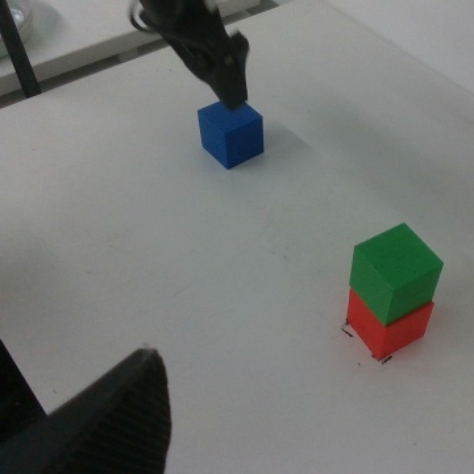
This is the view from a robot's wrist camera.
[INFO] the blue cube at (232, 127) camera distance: 62 cm
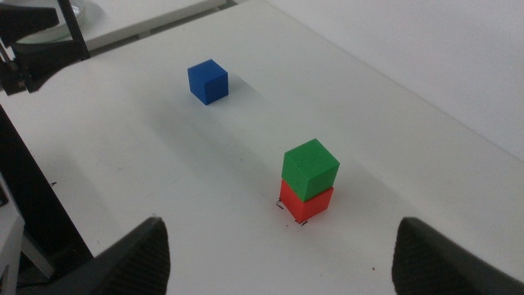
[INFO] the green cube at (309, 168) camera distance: 44 cm
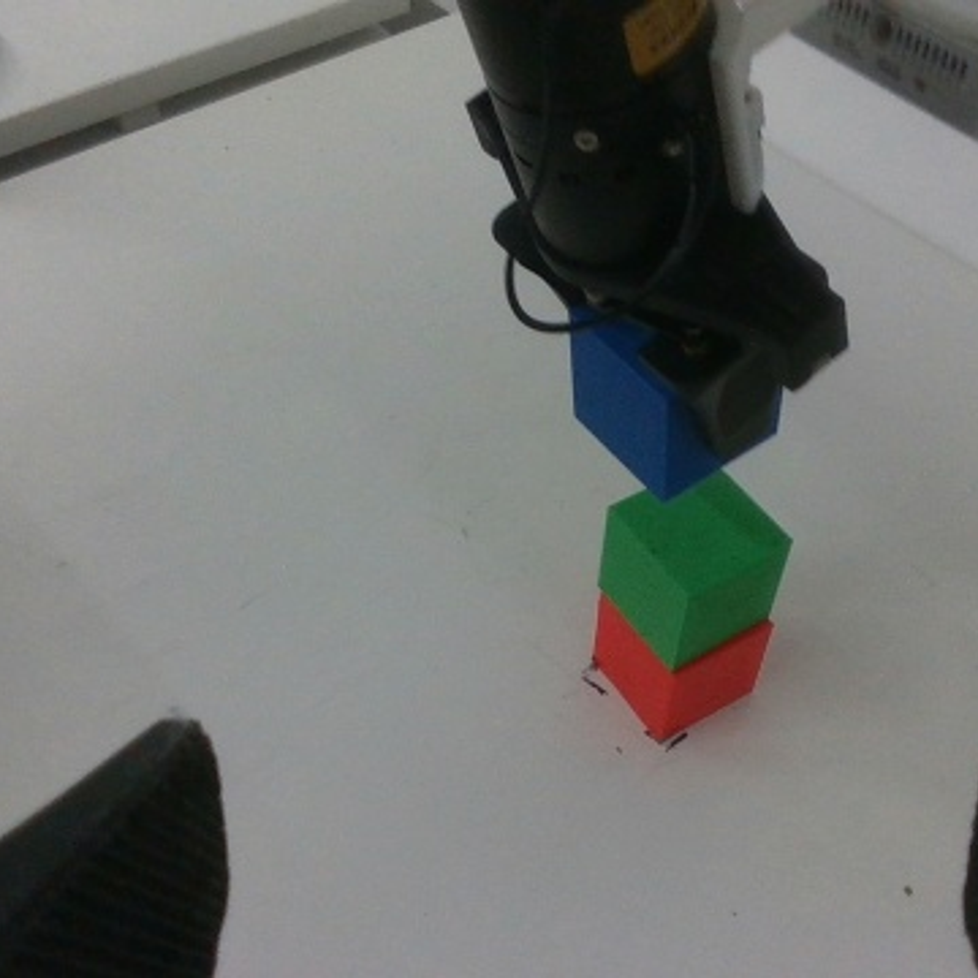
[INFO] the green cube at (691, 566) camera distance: 44 cm
